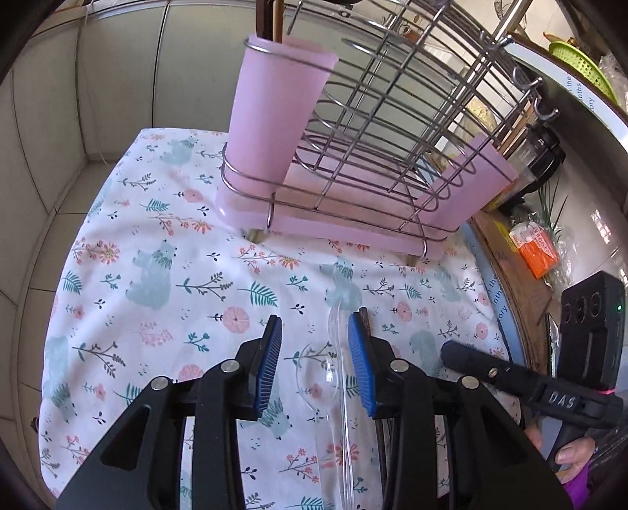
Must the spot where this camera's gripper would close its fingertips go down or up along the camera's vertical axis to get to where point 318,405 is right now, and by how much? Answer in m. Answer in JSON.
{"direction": "down", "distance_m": 0.074}

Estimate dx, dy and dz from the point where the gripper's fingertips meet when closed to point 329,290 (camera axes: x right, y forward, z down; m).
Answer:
(0.014, 0.084, -0.006)

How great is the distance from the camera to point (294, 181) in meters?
0.222

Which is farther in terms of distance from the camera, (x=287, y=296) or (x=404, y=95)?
(x=404, y=95)

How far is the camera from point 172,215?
193 millimetres

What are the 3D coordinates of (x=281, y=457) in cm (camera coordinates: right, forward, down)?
(-2.2, 12.1, 13.4)

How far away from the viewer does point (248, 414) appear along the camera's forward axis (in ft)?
0.214

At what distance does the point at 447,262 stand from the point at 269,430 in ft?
0.991

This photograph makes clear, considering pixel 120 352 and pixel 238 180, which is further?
pixel 238 180

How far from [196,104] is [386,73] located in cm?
72.4

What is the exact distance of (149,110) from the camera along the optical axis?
2.041 feet

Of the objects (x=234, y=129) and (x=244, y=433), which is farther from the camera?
(x=234, y=129)

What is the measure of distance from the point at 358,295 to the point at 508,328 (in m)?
0.311

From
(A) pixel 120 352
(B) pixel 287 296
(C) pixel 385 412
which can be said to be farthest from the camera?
(B) pixel 287 296

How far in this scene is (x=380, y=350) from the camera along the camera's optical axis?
90 mm

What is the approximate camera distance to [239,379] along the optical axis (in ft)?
0.250

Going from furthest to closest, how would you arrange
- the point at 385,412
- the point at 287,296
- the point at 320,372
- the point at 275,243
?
1. the point at 275,243
2. the point at 287,296
3. the point at 320,372
4. the point at 385,412

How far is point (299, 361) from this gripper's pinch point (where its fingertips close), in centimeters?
5.9

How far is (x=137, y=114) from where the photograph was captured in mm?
614

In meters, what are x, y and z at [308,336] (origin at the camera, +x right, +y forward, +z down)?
(-0.005, 0.184, 0.062)

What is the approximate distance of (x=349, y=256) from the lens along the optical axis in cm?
24.8

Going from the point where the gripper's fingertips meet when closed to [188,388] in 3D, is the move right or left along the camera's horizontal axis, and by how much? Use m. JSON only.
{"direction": "left", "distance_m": 0.046}

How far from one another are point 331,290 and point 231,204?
4.50 inches

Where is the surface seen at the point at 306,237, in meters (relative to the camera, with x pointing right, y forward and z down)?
(-0.008, 0.241, -0.021)

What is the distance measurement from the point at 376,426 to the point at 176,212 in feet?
0.830

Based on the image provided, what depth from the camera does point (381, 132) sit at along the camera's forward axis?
0.941 meters

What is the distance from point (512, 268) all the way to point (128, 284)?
0.553 metres
